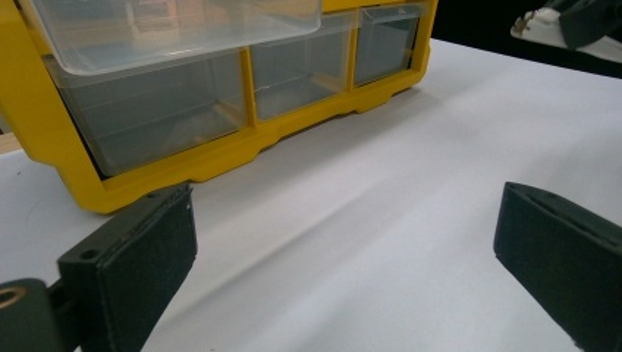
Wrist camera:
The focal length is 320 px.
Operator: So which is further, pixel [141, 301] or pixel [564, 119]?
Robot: Pixel [564, 119]
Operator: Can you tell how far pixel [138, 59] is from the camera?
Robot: Around 11.5 cm
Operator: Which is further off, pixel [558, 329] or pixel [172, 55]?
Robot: Pixel [558, 329]
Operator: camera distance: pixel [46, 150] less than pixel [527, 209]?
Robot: No
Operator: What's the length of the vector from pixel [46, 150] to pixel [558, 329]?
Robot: Around 28.7 cm
